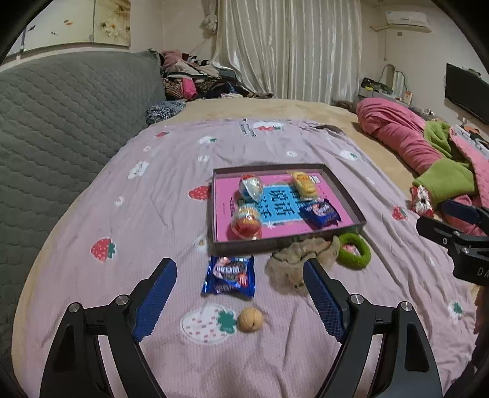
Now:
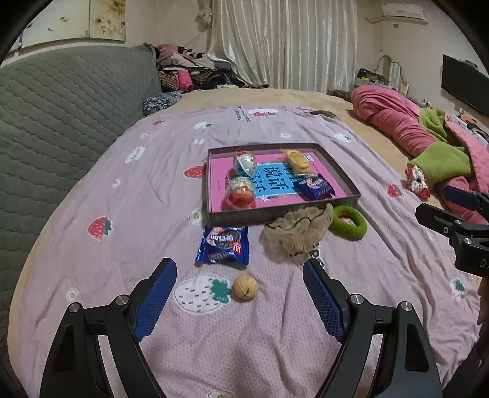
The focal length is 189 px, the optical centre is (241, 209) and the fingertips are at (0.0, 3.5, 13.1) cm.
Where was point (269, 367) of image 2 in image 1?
[272, 393]
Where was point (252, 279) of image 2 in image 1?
[258, 312]
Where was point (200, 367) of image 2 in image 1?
[207, 393]
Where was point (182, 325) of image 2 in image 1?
[190, 354]
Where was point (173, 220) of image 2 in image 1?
[178, 247]
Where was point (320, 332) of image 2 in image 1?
[320, 360]
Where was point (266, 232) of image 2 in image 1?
[272, 263]
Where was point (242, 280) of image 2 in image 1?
[248, 314]
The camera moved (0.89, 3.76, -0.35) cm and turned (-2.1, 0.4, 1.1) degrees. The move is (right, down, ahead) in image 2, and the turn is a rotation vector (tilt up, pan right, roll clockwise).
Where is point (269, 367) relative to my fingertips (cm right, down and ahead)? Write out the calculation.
Same point in image 1: (272, 393)
Lens distortion: too large to triangulate
Depth ≈ 15.4 cm
Right of the camera ≈ 3.1 cm
Down from the camera ≈ 17.4 cm
Offset = (right, down, depth) - fingertips = (3.1, 17.4, 15.4) - (0.0, 3.5, 13.1) = (3.1, 13.9, 2.3) cm
Is that point where the fingertips would close? no
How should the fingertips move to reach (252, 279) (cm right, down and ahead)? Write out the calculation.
Same point in image 1: (258, 312)
Lens distortion: too large to triangulate
Depth ≈ 22.9 cm
Right of the camera ≈ 1.4 cm
Down from the camera ≈ 8.9 cm
Offset = (right, down, depth) - fingertips = (1.4, 8.9, 22.9) - (0.0, 3.5, 13.1) = (1.4, 5.4, 9.8) cm
Is that point where the fingertips would close? no
